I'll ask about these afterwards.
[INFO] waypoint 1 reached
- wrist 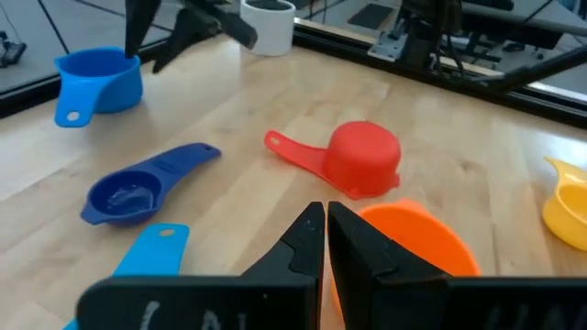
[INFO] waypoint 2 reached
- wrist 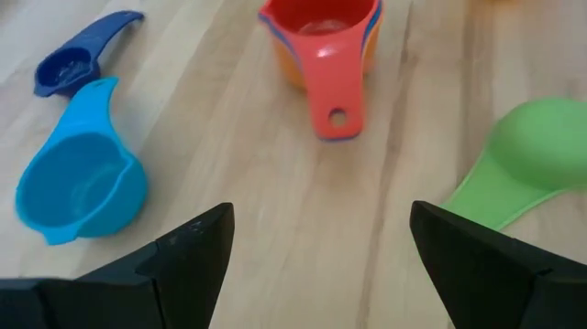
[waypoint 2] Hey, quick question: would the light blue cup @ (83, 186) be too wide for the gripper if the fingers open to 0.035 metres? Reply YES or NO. YES
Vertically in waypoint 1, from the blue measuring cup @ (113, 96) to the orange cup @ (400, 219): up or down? down
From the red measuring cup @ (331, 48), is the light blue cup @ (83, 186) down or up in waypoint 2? down
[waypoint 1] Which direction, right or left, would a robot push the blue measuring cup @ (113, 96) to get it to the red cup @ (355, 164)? right
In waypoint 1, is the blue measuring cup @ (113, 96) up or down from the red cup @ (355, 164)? up
